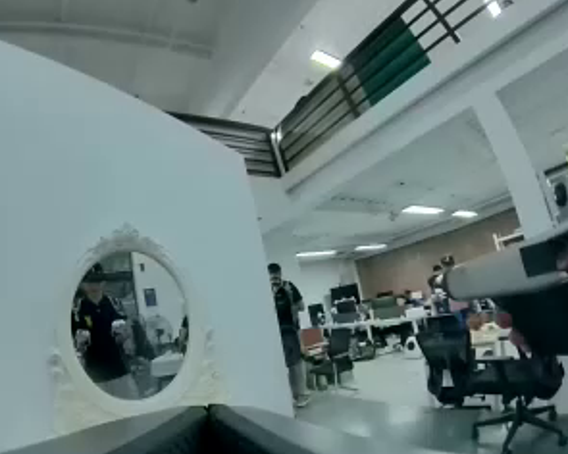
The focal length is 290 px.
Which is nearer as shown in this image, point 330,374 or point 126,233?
point 126,233

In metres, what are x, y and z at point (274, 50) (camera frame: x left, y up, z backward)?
(0.050, 3.248, -5.140)

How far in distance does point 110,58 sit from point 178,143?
4.629 metres

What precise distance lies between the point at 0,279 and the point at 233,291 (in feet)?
3.231

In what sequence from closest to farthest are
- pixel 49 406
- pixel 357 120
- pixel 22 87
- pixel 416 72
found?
pixel 49 406
pixel 22 87
pixel 416 72
pixel 357 120

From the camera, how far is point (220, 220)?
1409 millimetres

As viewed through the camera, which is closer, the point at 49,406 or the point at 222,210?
the point at 49,406

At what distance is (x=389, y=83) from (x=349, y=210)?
213.7cm

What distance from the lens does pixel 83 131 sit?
1.108m

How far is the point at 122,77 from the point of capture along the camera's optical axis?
475.6 cm

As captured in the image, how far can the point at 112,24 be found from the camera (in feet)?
12.531

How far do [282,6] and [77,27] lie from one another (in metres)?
3.284

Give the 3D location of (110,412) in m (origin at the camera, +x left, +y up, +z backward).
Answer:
(0.587, -0.663, -0.779)

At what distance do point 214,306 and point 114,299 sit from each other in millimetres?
436

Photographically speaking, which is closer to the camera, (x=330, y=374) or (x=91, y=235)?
(x=91, y=235)

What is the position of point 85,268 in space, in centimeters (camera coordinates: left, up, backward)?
(73.2, -14.3, -91.3)

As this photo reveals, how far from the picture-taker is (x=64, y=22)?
11.095ft

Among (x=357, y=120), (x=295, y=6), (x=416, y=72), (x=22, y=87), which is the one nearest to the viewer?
(x=22, y=87)

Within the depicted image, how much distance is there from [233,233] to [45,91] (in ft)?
3.874

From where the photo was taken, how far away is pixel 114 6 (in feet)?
11.672

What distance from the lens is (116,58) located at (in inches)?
172.70

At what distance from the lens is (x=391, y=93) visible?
10.071ft

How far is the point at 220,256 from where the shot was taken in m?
1.333
